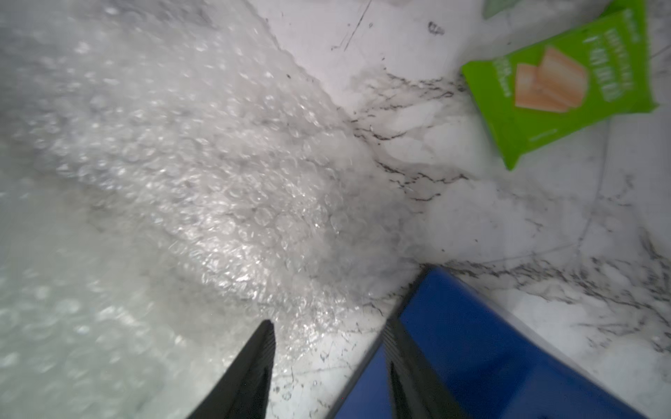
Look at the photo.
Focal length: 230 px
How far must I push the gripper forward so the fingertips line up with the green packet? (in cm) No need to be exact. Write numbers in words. six centimetres
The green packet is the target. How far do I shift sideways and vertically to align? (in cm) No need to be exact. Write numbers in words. right eleven centimetres and up nine centimetres
